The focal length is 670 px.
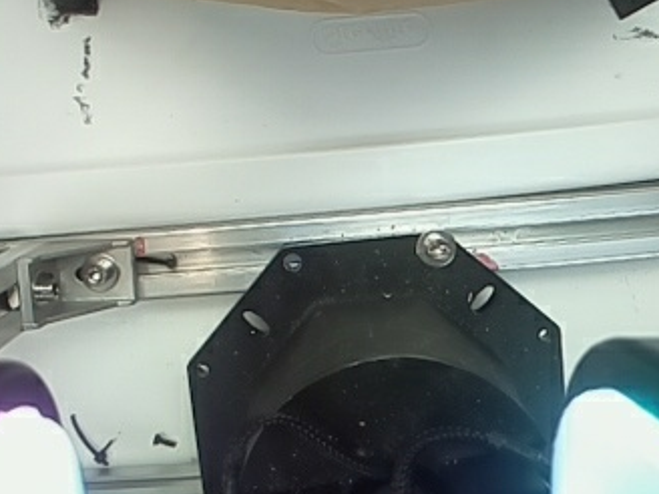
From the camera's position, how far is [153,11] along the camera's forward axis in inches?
10.87

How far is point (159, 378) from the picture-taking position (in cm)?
30.0

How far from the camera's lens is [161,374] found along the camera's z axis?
300 mm

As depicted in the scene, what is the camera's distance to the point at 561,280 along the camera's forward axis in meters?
0.30

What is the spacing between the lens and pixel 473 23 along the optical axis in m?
0.28
